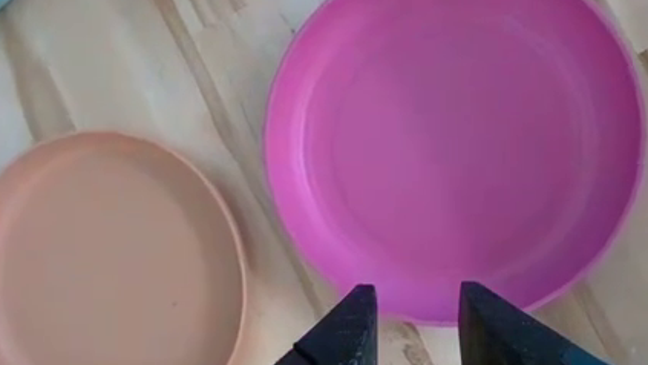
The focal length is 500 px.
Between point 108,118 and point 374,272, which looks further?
point 108,118

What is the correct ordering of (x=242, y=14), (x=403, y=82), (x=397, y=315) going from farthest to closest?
(x=242, y=14) > (x=403, y=82) > (x=397, y=315)

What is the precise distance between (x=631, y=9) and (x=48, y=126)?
1.179 feet

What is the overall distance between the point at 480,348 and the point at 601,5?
258 mm

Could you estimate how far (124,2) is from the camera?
333mm

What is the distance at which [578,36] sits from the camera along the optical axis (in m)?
0.254

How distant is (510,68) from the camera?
27.2cm

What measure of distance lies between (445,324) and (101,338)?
21.6 centimetres

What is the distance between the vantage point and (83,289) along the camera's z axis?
1.063 ft

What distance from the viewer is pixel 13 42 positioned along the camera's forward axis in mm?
348

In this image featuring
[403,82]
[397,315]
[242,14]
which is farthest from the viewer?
[242,14]

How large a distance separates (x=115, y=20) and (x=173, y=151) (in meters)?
0.102

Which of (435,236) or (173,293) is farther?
(173,293)

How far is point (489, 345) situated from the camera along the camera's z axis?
77 millimetres

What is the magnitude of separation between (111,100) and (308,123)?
0.132 meters

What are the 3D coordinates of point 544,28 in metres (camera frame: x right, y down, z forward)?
(0.120, -0.083, 0.264)

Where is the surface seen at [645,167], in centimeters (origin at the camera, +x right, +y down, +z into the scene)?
(17.6, -0.8, 25.6)

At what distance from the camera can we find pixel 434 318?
25.2 centimetres

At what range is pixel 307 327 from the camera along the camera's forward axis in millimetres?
291

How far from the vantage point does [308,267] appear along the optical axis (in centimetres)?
29.4

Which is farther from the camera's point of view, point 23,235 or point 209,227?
point 23,235

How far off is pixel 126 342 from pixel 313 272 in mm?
128

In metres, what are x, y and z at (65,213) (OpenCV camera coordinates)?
(-0.164, 0.021, 0.330)
